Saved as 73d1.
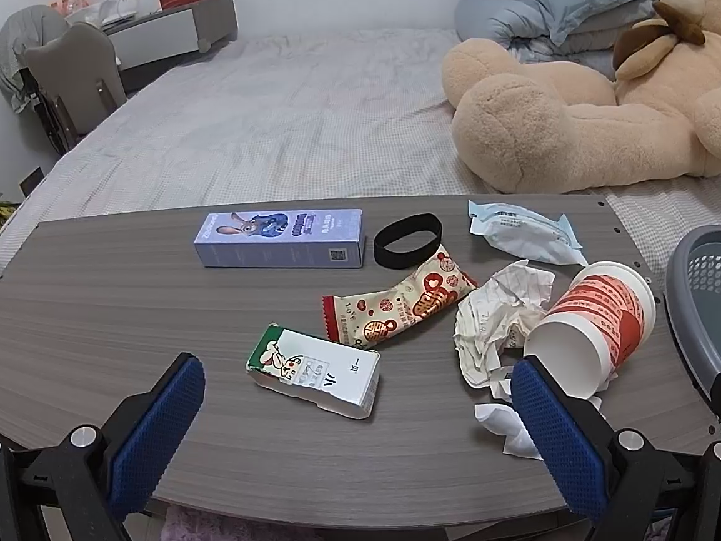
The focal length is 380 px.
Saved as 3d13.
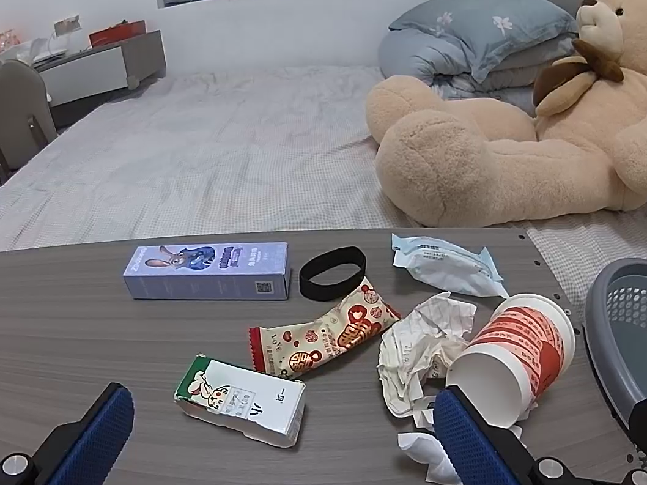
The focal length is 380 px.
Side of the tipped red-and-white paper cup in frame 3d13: right.
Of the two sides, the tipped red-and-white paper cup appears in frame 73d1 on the right.
